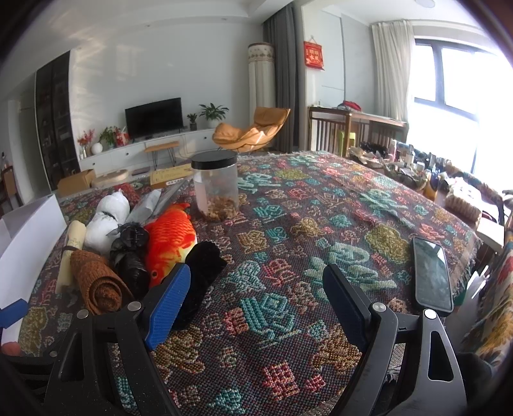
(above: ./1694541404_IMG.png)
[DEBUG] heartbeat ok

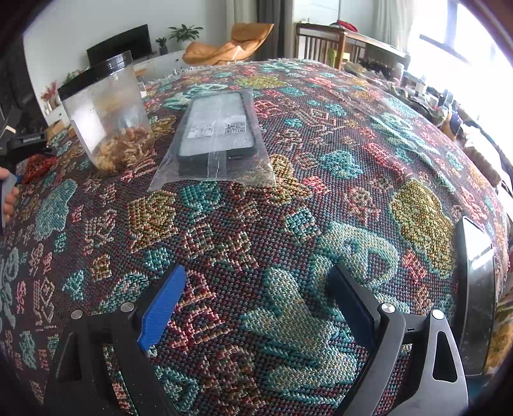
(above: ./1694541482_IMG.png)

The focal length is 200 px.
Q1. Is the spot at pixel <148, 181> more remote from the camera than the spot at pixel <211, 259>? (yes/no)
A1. yes

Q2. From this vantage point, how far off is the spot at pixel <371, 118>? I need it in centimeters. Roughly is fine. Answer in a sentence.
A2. Seen from the camera, the spot at pixel <371, 118> lies at a depth of 25 cm.

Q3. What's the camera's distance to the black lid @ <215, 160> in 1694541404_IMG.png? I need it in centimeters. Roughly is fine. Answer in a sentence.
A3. The estimated depth of the black lid @ <215, 160> in 1694541404_IMG.png from the camera is 33 cm.

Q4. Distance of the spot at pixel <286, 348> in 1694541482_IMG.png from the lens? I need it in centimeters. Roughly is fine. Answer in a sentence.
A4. The spot at pixel <286, 348> in 1694541482_IMG.png appears at a camera distance of 9 cm.

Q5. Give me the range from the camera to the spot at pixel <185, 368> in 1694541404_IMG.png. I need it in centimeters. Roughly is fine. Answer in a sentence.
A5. The camera sees the spot at pixel <185, 368> in 1694541404_IMG.png at a depth of 14 cm.

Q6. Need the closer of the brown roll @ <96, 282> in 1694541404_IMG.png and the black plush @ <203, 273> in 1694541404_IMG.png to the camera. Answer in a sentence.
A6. Of the two, the brown roll @ <96, 282> in 1694541404_IMG.png and the black plush @ <203, 273> in 1694541404_IMG.png, the one nearest the camera is the brown roll.

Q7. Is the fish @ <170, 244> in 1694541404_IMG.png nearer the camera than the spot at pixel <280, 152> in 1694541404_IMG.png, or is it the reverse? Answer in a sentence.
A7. Comparing the fish @ <170, 244> in 1694541404_IMG.png with the spot at pixel <280, 152> in 1694541404_IMG.png, the nearer to the camera is the fish @ <170, 244> in 1694541404_IMG.png.

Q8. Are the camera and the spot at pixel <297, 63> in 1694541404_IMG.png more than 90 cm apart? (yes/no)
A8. yes

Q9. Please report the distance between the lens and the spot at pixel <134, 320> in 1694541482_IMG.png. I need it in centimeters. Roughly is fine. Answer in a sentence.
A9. The camera depth at the spot at pixel <134, 320> in 1694541482_IMG.png is 6 cm.

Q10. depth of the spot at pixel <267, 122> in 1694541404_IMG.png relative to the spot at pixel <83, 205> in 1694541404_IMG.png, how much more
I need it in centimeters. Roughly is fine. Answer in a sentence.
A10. Along the optical axis, the spot at pixel <267, 122> in 1694541404_IMG.png is offset behind the spot at pixel <83, 205> in 1694541404_IMG.png by 187 cm.

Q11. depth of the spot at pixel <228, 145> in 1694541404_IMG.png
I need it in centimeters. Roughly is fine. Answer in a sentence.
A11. The camera is separated from the spot at pixel <228, 145> in 1694541404_IMG.png by 201 cm.

